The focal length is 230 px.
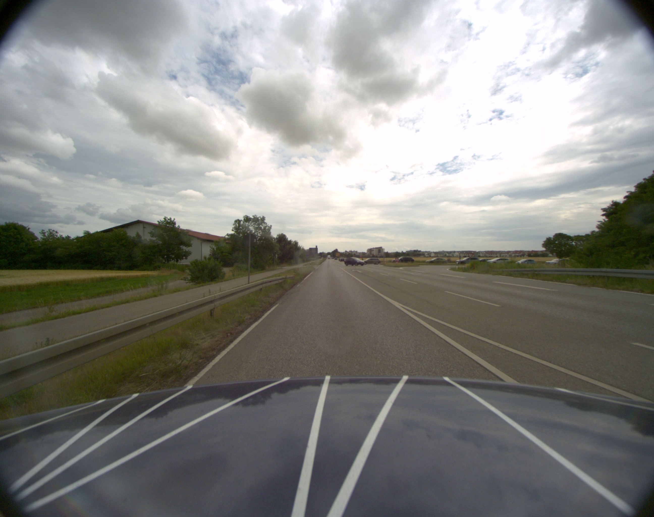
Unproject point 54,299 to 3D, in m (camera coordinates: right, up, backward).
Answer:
(-15.64, -2.21, -13.14)

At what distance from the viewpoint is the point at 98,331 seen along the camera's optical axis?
6.14 m

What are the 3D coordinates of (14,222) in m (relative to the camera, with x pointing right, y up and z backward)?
(-50.75, 6.26, -37.16)

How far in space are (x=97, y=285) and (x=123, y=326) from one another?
18488mm

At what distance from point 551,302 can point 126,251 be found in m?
48.4

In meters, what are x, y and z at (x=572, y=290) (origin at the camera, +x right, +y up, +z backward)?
(10.48, -1.25, -9.87)

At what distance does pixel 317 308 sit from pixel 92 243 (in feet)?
154

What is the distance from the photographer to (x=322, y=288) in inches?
492

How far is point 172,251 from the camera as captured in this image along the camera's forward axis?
3810cm

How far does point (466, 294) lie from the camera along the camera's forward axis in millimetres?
9393

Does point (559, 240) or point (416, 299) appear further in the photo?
point (559, 240)

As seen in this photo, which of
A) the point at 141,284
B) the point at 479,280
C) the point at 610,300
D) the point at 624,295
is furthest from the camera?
the point at 141,284

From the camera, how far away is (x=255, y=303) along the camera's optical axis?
7.71m

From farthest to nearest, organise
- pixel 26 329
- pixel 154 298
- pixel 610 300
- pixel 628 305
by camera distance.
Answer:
pixel 154 298, pixel 610 300, pixel 628 305, pixel 26 329

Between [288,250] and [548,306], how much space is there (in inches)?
2137

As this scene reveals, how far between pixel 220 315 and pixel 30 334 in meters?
5.02

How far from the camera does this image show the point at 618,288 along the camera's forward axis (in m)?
9.24

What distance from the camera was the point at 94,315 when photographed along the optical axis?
317 inches

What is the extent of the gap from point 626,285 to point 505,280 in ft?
14.8

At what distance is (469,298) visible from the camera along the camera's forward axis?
863 centimetres

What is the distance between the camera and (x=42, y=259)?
120 feet

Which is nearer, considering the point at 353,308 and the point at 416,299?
the point at 353,308

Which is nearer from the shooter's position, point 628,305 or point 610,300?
point 628,305
